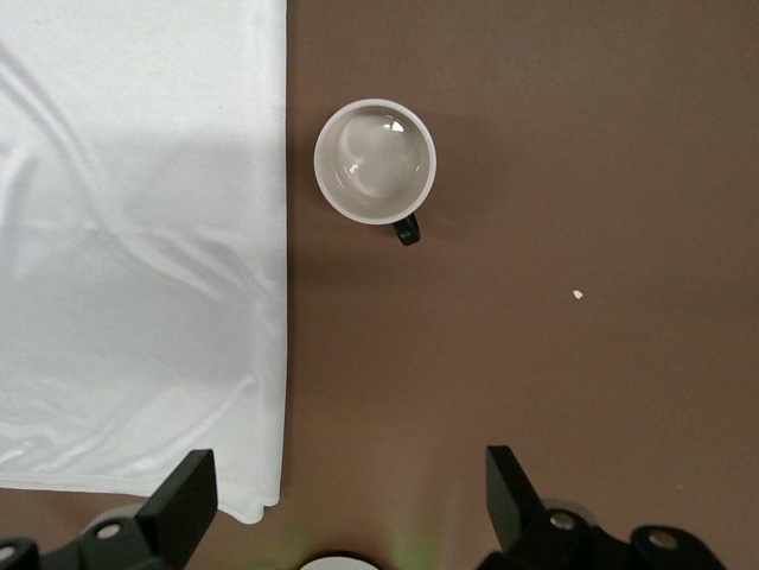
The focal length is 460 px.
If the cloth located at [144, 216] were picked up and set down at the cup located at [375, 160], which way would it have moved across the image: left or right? Right
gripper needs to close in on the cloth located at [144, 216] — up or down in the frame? Up
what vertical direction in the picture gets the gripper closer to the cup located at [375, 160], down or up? Up
